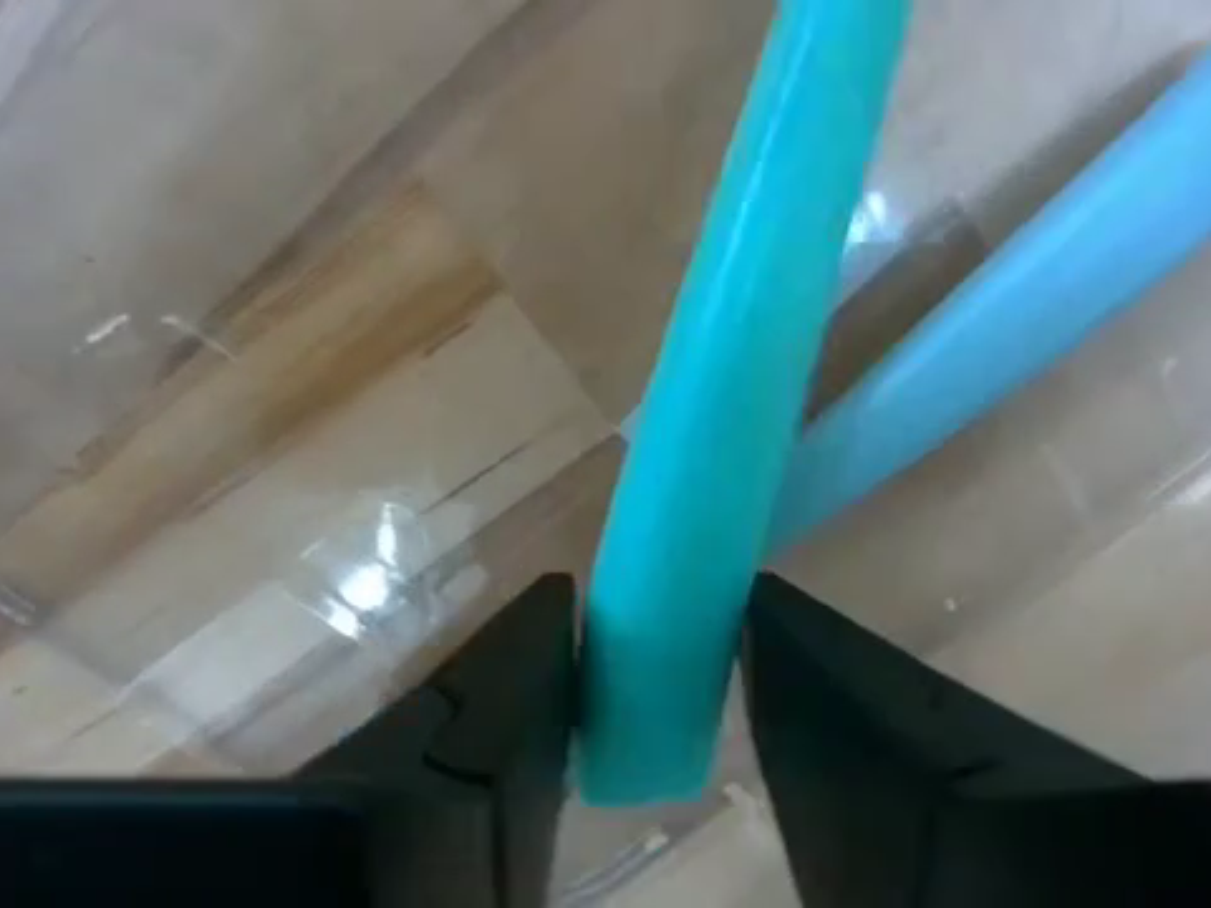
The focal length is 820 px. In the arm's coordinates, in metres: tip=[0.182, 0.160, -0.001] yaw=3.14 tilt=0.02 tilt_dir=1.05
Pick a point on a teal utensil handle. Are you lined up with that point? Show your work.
Teal utensil handle: at (745, 331)
Spot straight below the gripper: (662, 604)
Gap right in the image ~ 0.007 m
Gap up in the image ~ 0.040 m
Image right, in the arm's axes = (cos(yaw), sin(yaw)) = (cos(3.14), sin(3.14)) = (-1.000, 0.002)
Image up, in the arm's axes = (-sin(yaw), cos(yaw)) = (-0.002, -1.000)
Move = gap right * image right + gap up * image up = 0.007 * (-1.000, 0.002) + 0.040 * (-0.002, -1.000) = (-0.007, -0.040) m
New position = tip + move = (0.182, 0.160) + (-0.007, -0.040) = (0.175, 0.120) m
Length of the move = sqrt((-0.007)**2 + (-0.040)**2) = 0.041 m
Lined up (within 0.02 m)? 0.041 >= 0.02, so no
